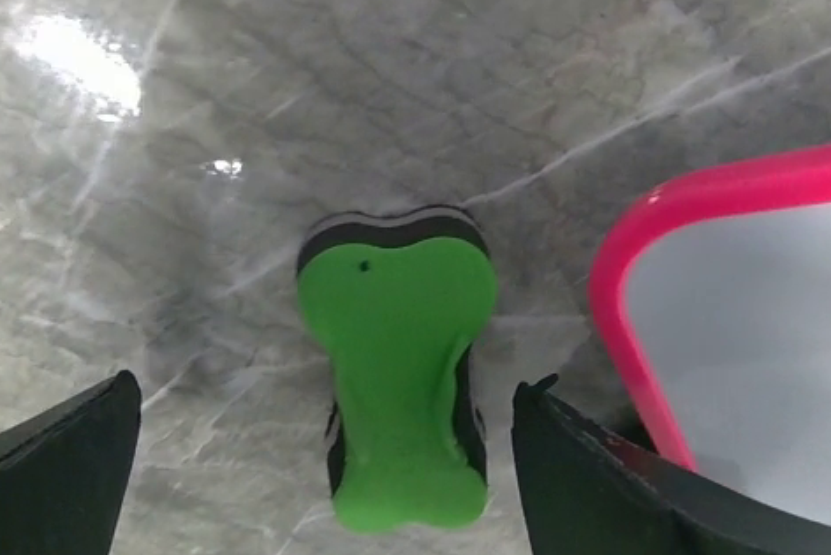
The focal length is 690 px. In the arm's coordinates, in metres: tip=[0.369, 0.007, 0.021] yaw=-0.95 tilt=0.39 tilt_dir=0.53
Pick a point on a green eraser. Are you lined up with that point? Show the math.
Green eraser: at (398, 381)
Spot straight below the gripper: (324, 365)
Gap right in the image ≈ 0.015 m
Gap up in the image ≈ 0.009 m (measured parallel to the ground, though from here the point appears below the landing spot)
Image right, in the arm's axes = (cos(yaw), sin(yaw)) = (cos(-0.95), sin(-0.95)) = (0.582, -0.813)
Image up, in the arm's axes = (-sin(yaw), cos(yaw)) = (0.813, 0.582)
Move = gap right × image right + gap up × image up = 0.015 × (0.582, -0.813) + 0.009 × (0.813, 0.582) = (0.016, -0.007) m
New position = tip + move = (0.369, 0.007) + (0.016, -0.007) = (0.385, 0.000) m
Length of the move = √(0.016² + (-0.007)²) = 0.017 m
Lined up (within 0.02 m)? 0.017 < 0.02, so yes
